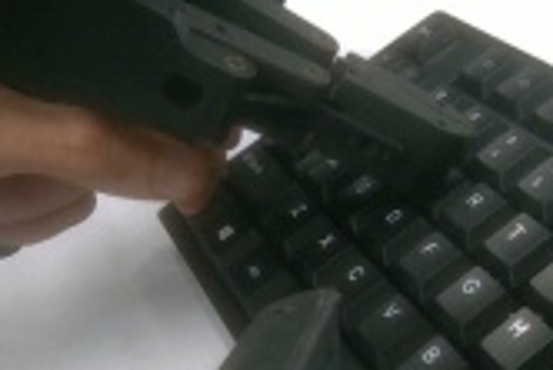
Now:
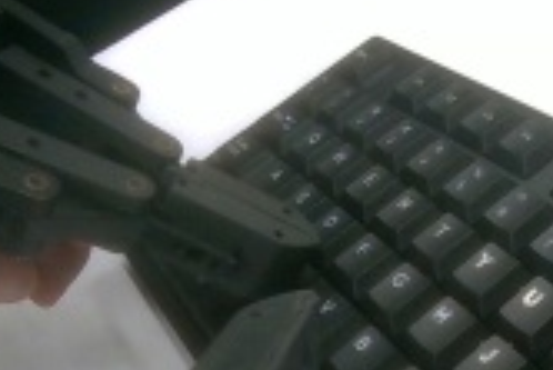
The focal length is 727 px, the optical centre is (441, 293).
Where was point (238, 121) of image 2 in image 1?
hidden
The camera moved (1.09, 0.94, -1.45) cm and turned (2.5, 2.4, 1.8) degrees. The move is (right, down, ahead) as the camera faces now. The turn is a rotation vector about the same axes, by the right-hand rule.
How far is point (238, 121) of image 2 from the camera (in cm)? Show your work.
Match in image 1: hidden, so can't triangulate
Depth ≈ 31.4 cm
